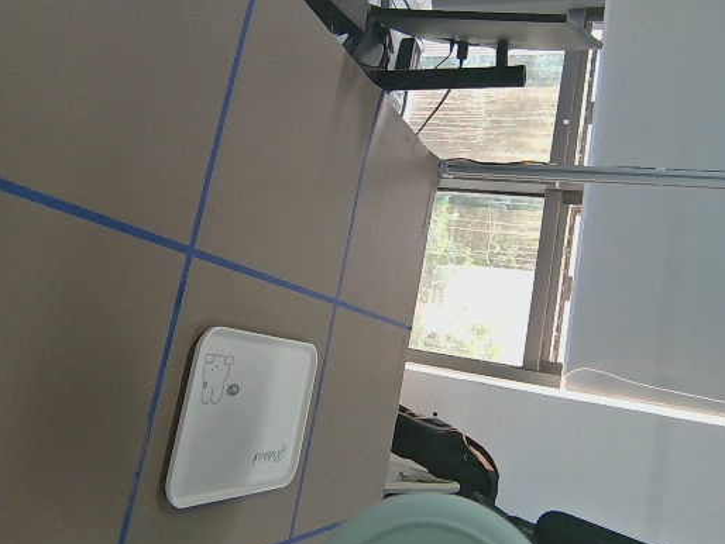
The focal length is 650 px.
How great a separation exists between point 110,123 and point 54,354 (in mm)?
230

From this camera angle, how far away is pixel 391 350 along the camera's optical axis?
1.39 metres

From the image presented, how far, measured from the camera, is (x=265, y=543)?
1.02m

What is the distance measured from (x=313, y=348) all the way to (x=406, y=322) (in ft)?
1.36

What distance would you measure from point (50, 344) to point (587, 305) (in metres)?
2.24

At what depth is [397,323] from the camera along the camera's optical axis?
1.39 m

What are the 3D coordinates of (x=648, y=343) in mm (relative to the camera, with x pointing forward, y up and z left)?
(2421, -266, -1064)

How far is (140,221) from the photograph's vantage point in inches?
27.74

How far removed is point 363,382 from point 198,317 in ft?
1.76

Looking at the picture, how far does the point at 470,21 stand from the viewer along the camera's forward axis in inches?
40.88

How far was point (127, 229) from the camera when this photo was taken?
69.0 centimetres

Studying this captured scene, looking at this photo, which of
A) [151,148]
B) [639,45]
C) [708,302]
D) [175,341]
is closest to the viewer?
[151,148]

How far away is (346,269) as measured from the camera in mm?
1153

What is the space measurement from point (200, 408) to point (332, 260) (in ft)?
1.19

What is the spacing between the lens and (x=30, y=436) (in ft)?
2.02

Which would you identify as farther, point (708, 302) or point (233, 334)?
point (708, 302)

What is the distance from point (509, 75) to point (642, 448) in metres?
1.57

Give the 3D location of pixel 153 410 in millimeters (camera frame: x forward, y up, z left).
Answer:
(760, -158, 239)

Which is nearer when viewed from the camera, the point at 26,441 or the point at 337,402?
the point at 26,441

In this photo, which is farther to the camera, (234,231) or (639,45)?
(639,45)

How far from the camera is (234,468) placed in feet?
3.01

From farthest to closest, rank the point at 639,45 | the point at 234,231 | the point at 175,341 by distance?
the point at 639,45, the point at 234,231, the point at 175,341

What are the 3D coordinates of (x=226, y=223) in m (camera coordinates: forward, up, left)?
(0.836, 0.062, 0.173)
